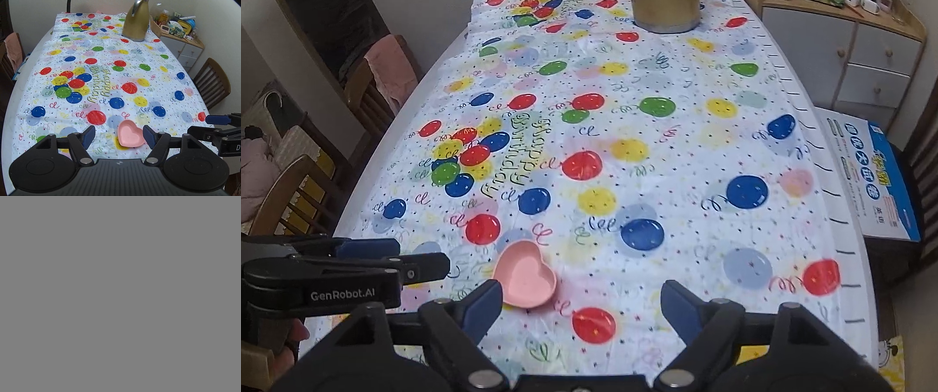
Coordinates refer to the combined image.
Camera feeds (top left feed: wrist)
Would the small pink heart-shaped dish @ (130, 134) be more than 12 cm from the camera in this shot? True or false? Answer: True
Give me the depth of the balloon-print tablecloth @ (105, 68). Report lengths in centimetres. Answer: About 39.8 cm
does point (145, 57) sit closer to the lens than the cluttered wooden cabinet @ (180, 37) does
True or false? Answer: True
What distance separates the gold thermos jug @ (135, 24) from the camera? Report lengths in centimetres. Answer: About 48.4 cm
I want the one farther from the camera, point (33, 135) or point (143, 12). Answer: Point (143, 12)
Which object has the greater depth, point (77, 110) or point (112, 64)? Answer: Point (112, 64)
